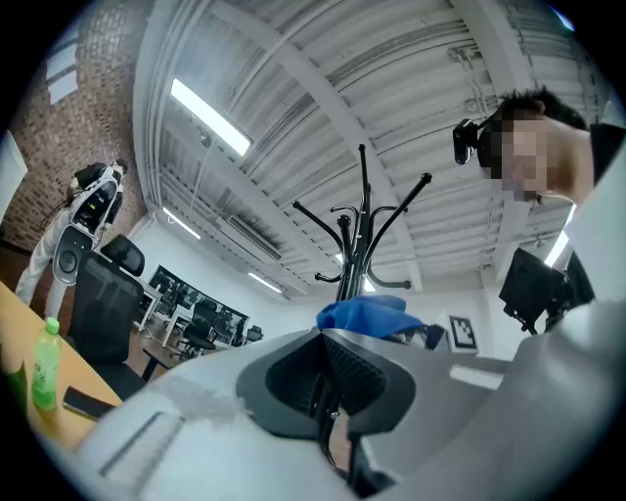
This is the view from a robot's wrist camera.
Prompt: Is it the surface at (322, 305) or the surface at (279, 164) that's farther from the camera?
Response: The surface at (322, 305).

Prompt: How do the surface at (223, 189) and the surface at (238, 186) compare, which is closer to the camera?
Response: The surface at (238, 186).

Prompt: Which has the lower depth value, the surface at (333, 118) or the surface at (265, 204)?
Response: The surface at (333, 118).

Prompt: What's the z-distance of the surface at (401, 148) from the camera? [m]
Response: 1.25m.

